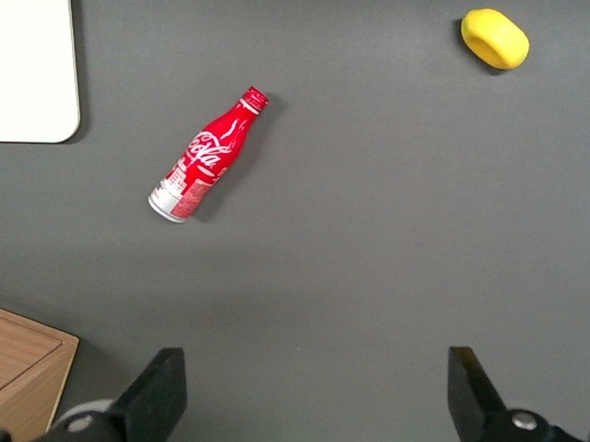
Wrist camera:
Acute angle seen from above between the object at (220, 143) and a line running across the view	50°
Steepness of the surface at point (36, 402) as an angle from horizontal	89°
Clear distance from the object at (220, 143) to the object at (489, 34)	24 centimeters
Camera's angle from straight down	13°
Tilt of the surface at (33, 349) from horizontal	88°
